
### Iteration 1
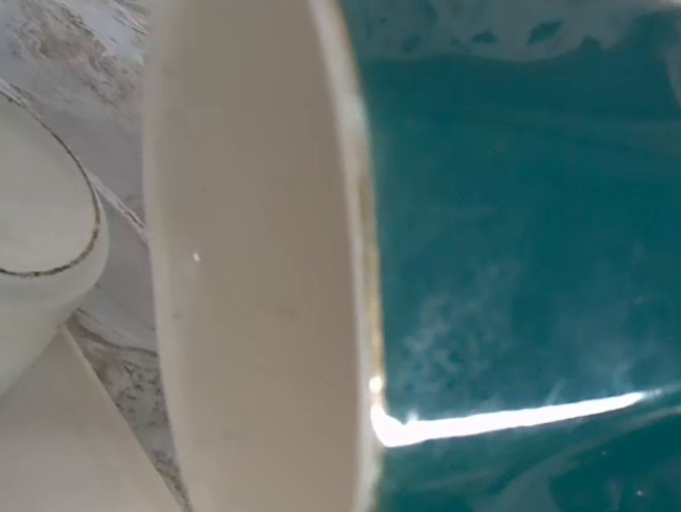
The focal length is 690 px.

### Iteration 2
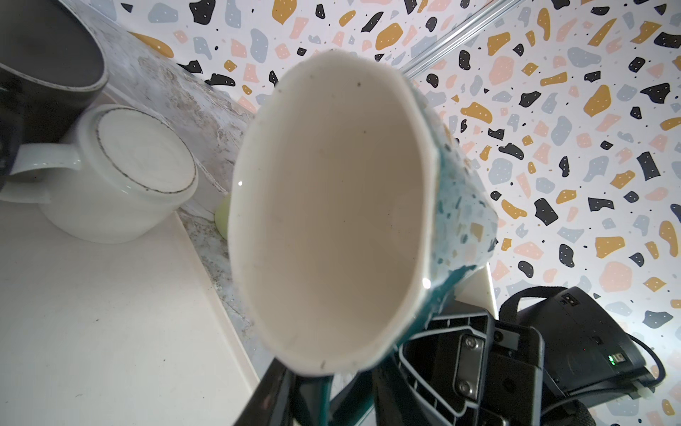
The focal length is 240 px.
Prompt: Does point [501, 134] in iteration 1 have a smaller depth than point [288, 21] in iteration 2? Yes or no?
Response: yes

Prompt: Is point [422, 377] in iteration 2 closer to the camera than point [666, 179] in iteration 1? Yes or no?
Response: no

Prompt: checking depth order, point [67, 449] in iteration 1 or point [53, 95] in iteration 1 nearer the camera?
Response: point [67, 449] in iteration 1

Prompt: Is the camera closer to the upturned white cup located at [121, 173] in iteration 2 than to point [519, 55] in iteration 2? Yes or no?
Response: yes

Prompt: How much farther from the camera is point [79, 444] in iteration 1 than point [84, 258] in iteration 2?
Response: 10.7 centimetres

